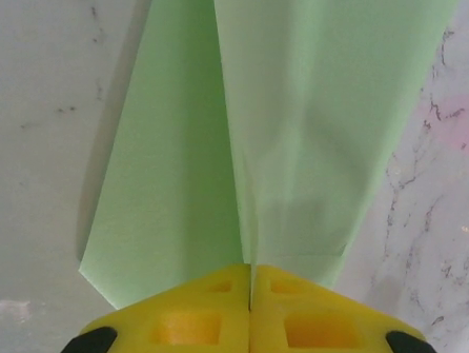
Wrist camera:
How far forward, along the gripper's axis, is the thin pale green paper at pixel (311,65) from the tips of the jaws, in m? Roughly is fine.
0.04 m
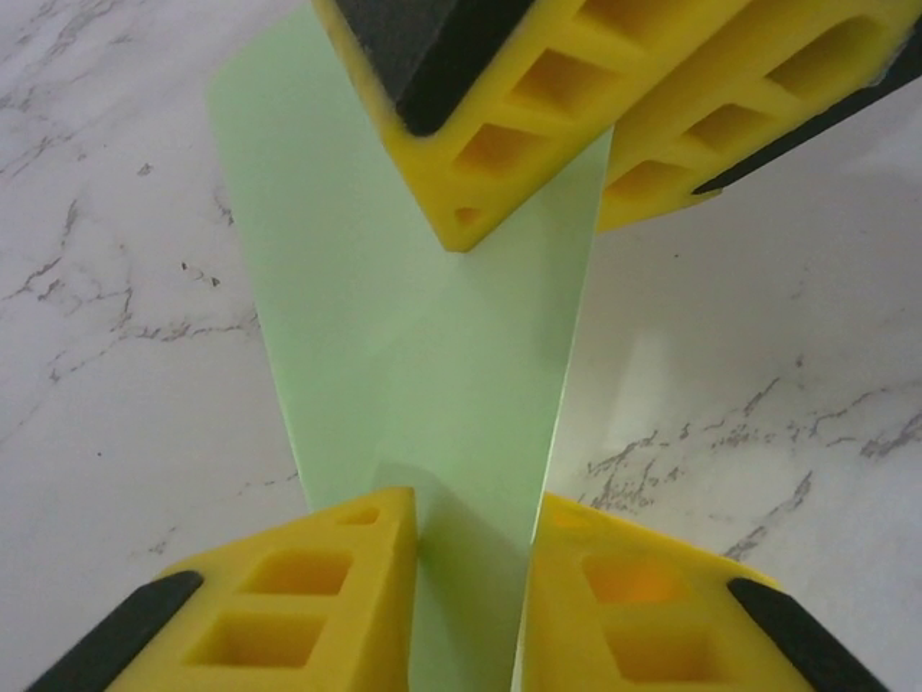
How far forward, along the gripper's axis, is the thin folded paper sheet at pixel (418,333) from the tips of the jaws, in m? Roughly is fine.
0.02 m
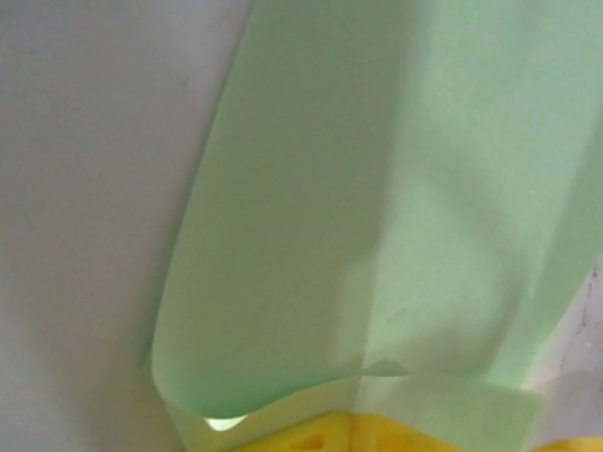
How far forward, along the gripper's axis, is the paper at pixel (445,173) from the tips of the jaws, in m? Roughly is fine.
0.01 m
